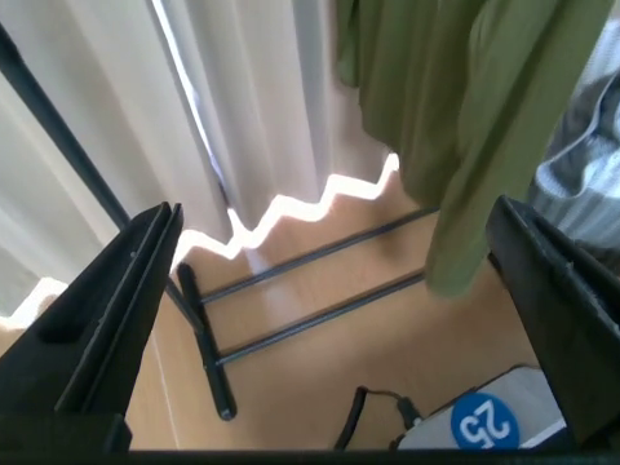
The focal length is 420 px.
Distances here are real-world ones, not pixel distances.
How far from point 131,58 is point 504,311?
2.988 ft

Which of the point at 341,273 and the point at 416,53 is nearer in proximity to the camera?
the point at 416,53

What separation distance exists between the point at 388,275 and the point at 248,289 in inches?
13.39

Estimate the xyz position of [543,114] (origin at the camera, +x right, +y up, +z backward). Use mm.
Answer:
(243, 123, -443)

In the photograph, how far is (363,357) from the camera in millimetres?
935

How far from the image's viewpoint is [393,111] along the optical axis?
0.68 m

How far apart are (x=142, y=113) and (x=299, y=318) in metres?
0.55

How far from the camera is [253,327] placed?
982 mm

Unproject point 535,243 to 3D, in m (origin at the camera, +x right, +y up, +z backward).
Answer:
(0.072, -0.003, -0.136)

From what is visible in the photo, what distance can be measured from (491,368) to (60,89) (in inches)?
38.06

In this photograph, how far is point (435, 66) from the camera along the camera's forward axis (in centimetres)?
53.5

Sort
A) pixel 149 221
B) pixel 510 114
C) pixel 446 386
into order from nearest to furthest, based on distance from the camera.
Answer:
pixel 149 221 < pixel 510 114 < pixel 446 386

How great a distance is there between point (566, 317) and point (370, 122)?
0.64m

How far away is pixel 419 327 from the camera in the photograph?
961mm

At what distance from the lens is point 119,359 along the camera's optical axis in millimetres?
109

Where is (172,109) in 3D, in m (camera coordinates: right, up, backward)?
(-0.239, 0.216, -0.733)

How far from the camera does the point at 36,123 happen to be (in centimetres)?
65.0

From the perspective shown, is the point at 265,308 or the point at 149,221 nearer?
the point at 149,221

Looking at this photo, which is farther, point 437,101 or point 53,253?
point 53,253

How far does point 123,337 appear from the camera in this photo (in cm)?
11.1

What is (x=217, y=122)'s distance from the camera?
0.78 metres

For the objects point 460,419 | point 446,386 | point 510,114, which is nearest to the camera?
point 510,114

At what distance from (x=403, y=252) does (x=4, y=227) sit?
869 mm
